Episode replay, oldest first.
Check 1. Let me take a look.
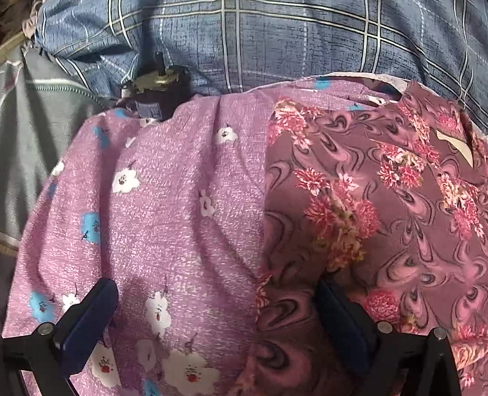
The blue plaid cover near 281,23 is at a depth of 178 millimeters.
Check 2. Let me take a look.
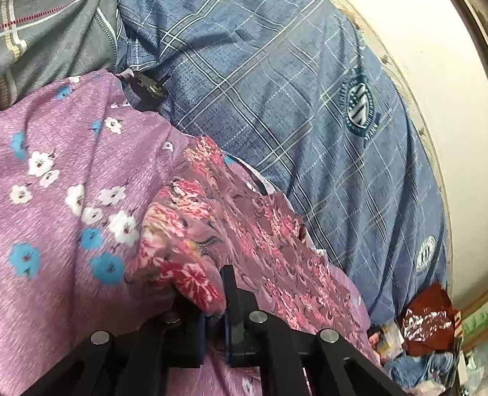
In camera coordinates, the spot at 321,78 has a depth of 365 millimeters.
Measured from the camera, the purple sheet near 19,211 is 94 millimeters away.
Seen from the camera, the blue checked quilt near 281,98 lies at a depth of 361 millimeters.
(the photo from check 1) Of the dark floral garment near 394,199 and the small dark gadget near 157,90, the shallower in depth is the dark floral garment.
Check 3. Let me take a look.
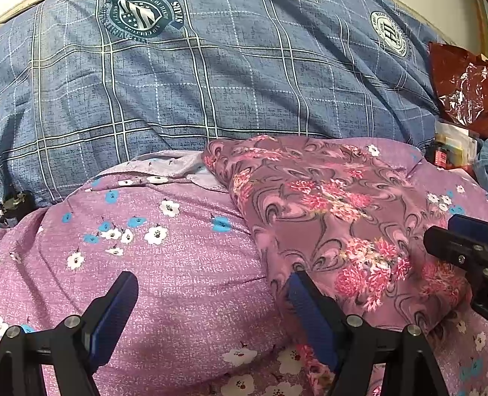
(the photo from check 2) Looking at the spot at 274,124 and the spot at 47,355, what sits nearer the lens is the spot at 47,355.
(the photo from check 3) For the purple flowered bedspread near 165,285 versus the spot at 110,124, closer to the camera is the purple flowered bedspread near 165,285.
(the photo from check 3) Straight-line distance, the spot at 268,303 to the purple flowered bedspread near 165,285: 81 millimeters.
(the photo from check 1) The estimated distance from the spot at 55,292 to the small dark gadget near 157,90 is 210 millimeters.
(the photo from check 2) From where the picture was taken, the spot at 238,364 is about 65 millimeters away.
